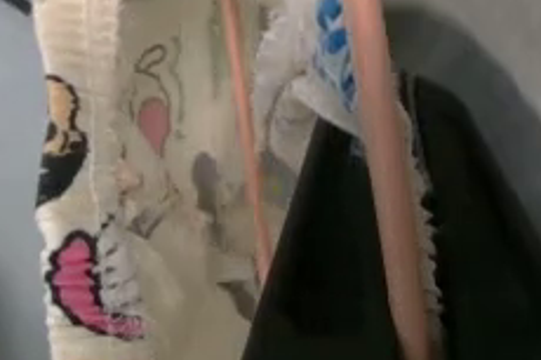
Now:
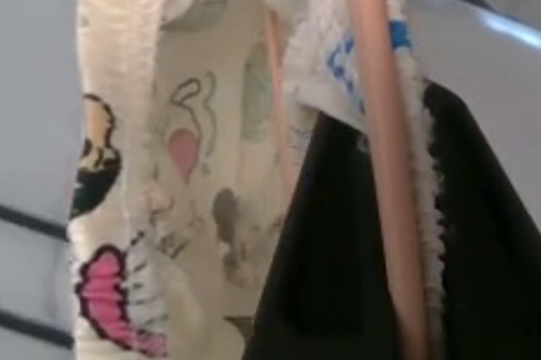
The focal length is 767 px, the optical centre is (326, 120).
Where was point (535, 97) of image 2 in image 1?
out of view
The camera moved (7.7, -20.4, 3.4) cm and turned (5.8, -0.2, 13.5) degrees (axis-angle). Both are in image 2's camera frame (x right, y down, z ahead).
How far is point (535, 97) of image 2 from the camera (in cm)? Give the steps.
In image 1: out of view, so can't triangulate
Depth by eye ≈ 143.9 cm
